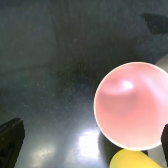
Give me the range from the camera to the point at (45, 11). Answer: 21.7 cm
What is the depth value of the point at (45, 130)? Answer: 21.7 cm
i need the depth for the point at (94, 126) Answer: 21.9 cm
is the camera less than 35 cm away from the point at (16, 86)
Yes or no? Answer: yes
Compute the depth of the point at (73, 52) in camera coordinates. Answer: 21.9 cm
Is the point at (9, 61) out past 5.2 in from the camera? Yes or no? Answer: yes
